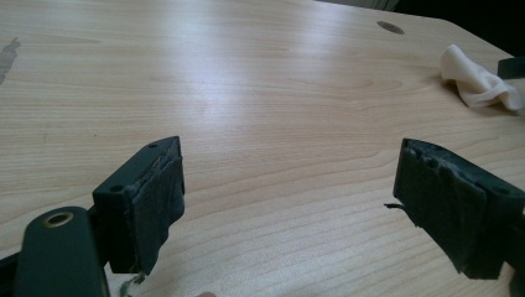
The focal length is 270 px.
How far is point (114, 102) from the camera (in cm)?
17.1
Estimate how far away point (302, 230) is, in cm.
13.8
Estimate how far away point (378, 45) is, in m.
0.37
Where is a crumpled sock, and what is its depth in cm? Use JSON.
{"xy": [478, 79], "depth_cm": 29.1}
